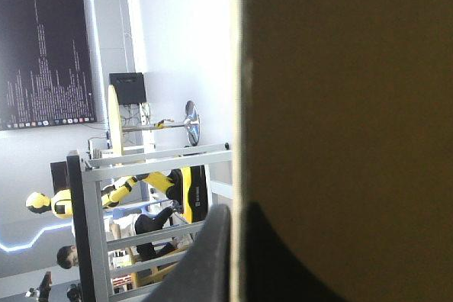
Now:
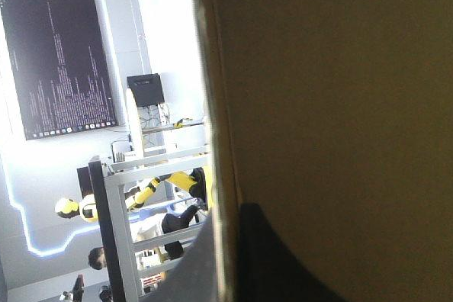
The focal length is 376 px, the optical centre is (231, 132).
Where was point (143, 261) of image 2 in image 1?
[114, 261]
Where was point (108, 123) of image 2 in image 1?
[87, 118]
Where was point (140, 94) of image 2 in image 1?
[122, 92]
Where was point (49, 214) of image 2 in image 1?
[18, 208]
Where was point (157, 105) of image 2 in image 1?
[138, 104]
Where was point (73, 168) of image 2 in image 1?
[47, 162]
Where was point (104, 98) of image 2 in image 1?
[84, 93]
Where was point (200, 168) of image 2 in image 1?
[178, 170]
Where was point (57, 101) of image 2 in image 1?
[35, 92]
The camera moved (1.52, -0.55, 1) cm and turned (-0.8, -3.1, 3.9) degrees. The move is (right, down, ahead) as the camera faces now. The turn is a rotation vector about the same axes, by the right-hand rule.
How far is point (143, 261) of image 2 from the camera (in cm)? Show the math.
Same point in image 1: (114, 261)
Lens distortion: small
Corrected for the turn = (114, 261) rotated by (0.8, 3.1, -3.9) degrees = (145, 260)
Shift in x = 145 − 143 = 2 px, too small to triangulate
Depth ≈ 342.8 cm
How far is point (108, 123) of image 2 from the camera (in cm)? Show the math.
Same point in image 1: (87, 118)
Lens distortion: small
Corrected for the turn = (87, 118) rotated by (0.8, 3.1, -3.9) degrees = (109, 122)
Shift in x = 109 − 108 = 1 px, too small to triangulate
Depth ≈ 497.5 cm
